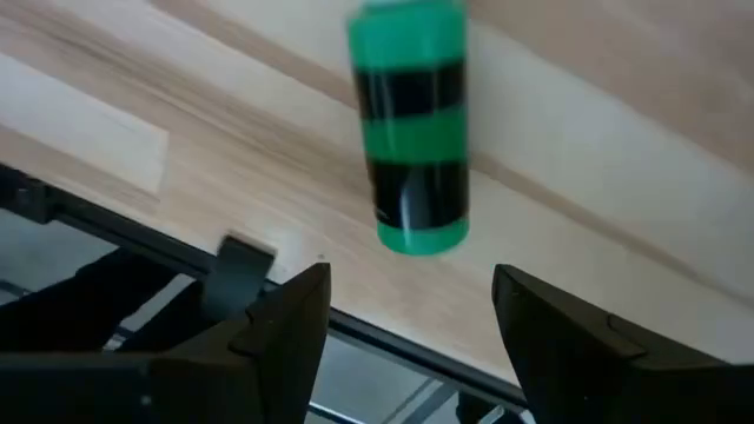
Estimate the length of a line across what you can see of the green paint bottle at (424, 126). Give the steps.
True size: about 3.2 cm
Opposite edges: (363, 128), (465, 126)
Apparent size = sqrt((465 - 363)^2 + (128 - 126)^2) = 102 px
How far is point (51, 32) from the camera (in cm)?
13.9
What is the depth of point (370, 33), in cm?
10.0
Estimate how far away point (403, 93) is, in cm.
10.5
